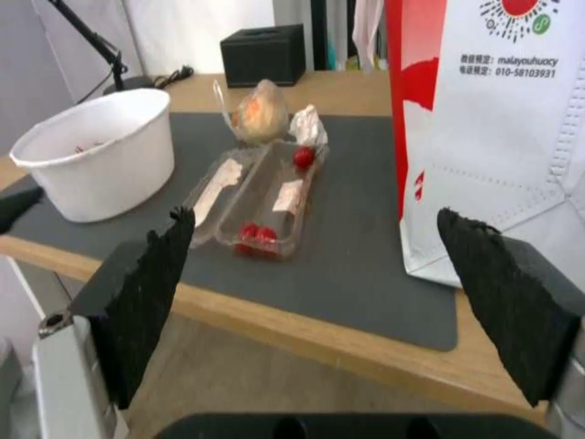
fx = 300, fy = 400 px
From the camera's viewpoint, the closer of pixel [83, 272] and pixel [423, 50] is pixel [423, 50].
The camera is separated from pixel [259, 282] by 13.2 inches.
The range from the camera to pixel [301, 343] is 11.3 inches.
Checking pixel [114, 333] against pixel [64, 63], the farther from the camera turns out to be pixel [64, 63].
